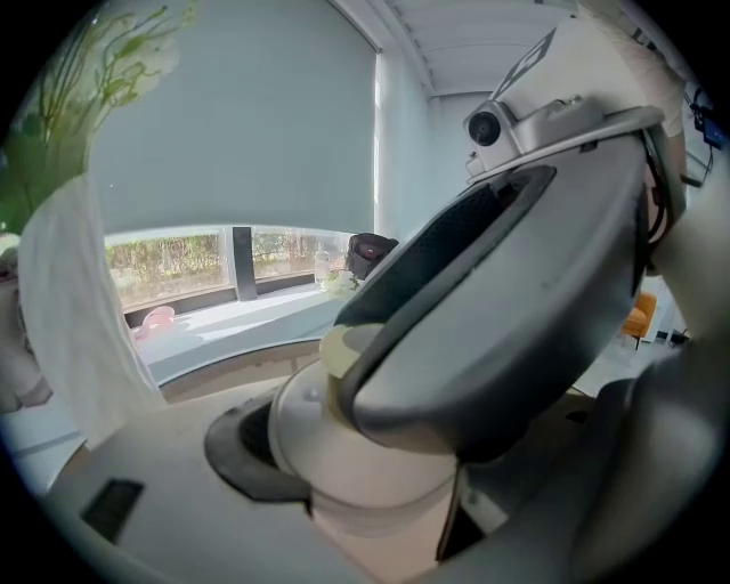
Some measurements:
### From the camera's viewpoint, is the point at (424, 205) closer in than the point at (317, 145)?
no

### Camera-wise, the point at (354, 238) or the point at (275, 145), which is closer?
the point at (275, 145)

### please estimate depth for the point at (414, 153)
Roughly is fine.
roughly 47 in

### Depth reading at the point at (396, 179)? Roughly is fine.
roughly 45 in

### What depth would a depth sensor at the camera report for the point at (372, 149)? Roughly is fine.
roughly 42 in

